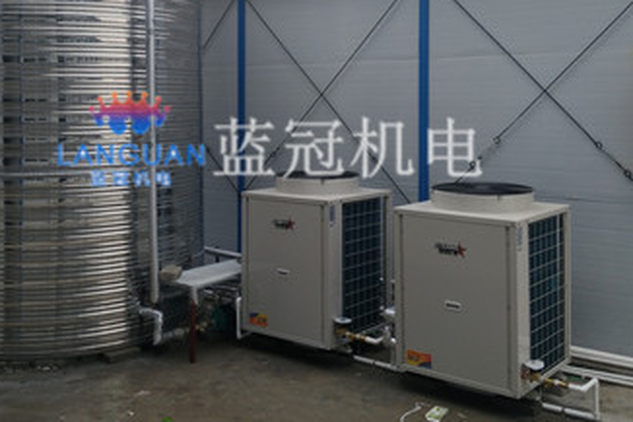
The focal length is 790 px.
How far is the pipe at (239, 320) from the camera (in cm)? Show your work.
Opposite edges: (237, 295), (239, 340)
Physical size: about 30.9 cm
Size in the image = sqrt((239 - 237)^2 + (340 - 295)^2) = 45 px
Distance from the camera = focal length * physical size / size in the image = 790 * 30.9 / 45 = 542.5 cm
